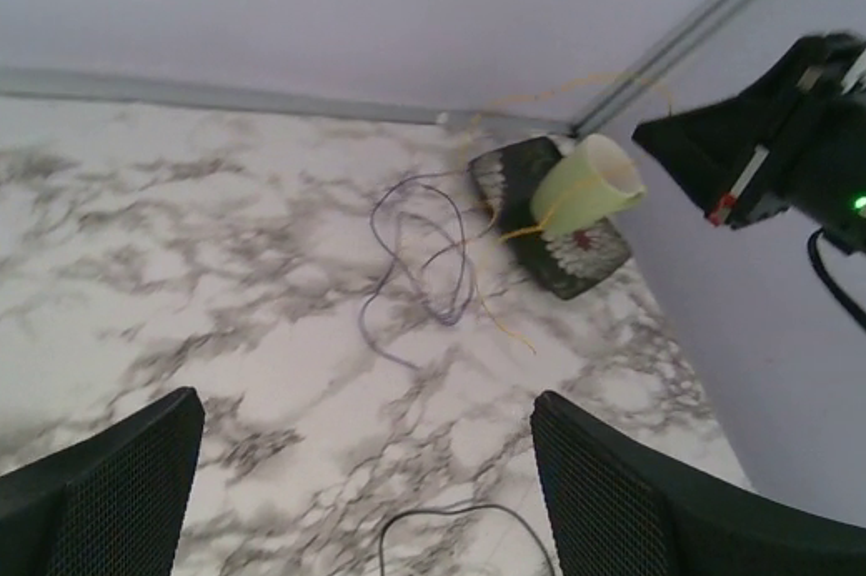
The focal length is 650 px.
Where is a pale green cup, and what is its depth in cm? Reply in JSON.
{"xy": [595, 183], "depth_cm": 69.5}
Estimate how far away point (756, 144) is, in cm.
34.1
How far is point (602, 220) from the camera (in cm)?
83.3
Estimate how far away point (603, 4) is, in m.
0.75
